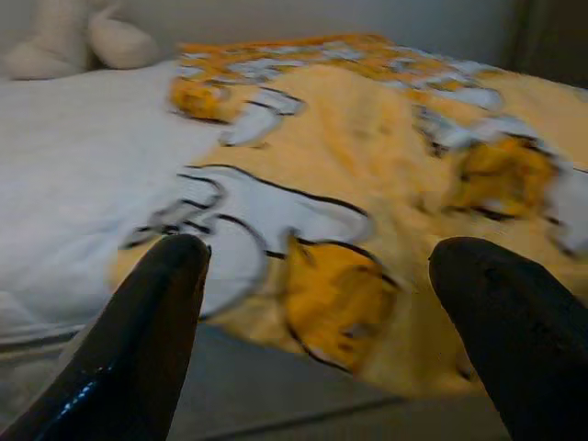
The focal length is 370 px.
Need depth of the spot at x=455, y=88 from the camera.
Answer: 69.7 centimeters
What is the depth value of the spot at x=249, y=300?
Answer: 36.2 centimeters
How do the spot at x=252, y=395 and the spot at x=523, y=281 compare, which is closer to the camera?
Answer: The spot at x=523, y=281
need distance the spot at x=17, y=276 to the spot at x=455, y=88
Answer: 73.3 centimeters
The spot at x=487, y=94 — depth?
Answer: 65.5 centimeters
